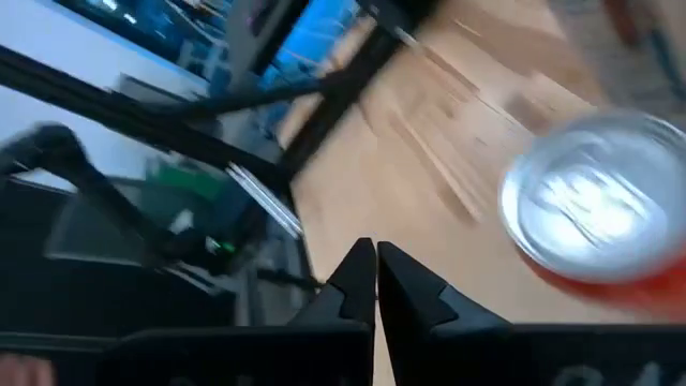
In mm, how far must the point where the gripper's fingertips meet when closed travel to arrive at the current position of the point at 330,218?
395

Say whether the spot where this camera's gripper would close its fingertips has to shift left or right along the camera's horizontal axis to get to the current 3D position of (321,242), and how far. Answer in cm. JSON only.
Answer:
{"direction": "left", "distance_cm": 5.2}

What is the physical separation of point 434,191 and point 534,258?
0.153 meters

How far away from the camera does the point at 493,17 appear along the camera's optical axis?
1.276 feet

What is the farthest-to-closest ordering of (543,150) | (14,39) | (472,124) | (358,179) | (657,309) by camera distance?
(14,39) > (358,179) > (472,124) > (543,150) > (657,309)

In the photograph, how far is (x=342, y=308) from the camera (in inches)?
2.50

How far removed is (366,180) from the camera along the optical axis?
1.533ft

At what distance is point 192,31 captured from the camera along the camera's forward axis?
292.2cm

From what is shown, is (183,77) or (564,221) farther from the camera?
(183,77)

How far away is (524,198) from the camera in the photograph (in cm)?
24.9

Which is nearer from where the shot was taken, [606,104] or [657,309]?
[657,309]

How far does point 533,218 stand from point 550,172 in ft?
0.114

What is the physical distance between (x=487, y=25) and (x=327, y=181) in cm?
29.7

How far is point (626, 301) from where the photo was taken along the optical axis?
20.7 cm

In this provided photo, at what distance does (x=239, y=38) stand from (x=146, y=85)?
91.03 inches

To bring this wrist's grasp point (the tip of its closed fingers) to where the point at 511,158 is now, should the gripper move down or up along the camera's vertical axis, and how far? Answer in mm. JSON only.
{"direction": "up", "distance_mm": 50}

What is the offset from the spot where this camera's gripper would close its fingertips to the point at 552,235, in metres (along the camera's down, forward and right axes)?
(0.009, 0.117, 0.123)

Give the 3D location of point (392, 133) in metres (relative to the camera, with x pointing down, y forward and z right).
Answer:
(-0.078, 0.457, 0.057)

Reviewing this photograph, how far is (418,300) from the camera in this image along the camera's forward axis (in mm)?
67

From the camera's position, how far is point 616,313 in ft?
0.675

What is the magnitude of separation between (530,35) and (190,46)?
3.451 meters

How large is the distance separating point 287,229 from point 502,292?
1.238 feet

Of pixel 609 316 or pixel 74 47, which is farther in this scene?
pixel 74 47

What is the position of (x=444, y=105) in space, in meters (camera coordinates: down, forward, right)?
(-0.101, 0.403, 0.110)

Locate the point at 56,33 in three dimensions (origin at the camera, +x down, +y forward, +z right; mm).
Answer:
(-1265, 2732, -2335)

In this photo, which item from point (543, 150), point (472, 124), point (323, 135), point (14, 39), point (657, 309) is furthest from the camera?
point (14, 39)

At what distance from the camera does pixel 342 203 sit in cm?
49.1
